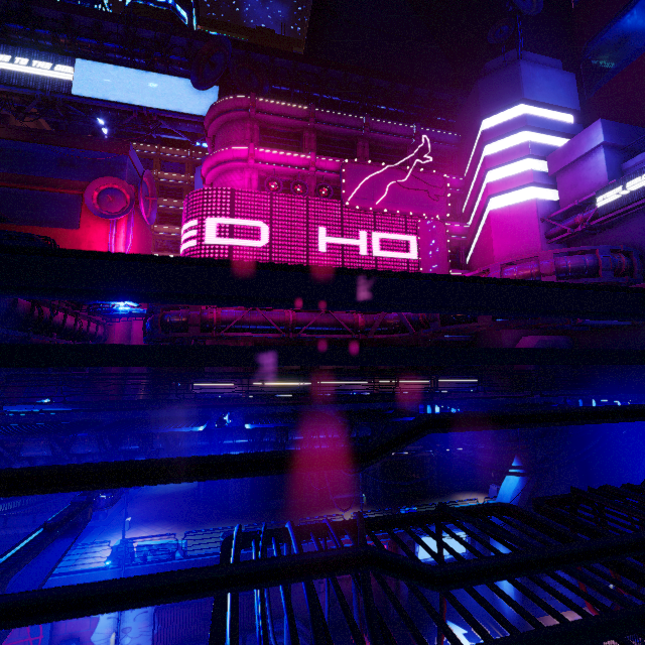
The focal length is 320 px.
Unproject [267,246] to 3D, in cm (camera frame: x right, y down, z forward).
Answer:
(-416, -576, 2442)

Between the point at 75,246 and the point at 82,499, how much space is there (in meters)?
35.2

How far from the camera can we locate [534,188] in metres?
26.3

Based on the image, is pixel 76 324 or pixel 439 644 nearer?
pixel 439 644

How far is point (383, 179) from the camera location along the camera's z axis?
2766cm

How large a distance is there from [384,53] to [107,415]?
68.5 meters

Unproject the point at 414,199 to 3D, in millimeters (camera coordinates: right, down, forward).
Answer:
(8033, -10755, 28094)

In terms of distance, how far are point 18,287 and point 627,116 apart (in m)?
40.8

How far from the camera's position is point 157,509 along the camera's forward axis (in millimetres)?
23422

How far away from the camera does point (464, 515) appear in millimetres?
2988

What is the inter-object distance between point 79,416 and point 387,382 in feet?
66.3

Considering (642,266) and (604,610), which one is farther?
(642,266)

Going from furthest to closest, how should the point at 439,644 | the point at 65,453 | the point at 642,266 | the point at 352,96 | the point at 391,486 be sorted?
1. the point at 352,96
2. the point at 391,486
3. the point at 642,266
4. the point at 65,453
5. the point at 439,644

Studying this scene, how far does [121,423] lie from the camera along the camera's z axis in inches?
403

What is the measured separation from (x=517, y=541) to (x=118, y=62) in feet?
156

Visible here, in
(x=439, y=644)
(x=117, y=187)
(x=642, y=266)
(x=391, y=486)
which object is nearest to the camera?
(x=439, y=644)

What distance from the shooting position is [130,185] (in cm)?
3088

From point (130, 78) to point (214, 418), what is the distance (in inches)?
1454

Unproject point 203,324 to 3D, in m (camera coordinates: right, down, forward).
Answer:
(-7.81, 0.10, 21.09)

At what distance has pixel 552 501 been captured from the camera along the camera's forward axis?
3.51 m

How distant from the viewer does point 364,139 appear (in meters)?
29.7

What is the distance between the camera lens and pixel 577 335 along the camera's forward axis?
21500 millimetres

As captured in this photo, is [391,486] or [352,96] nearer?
[391,486]
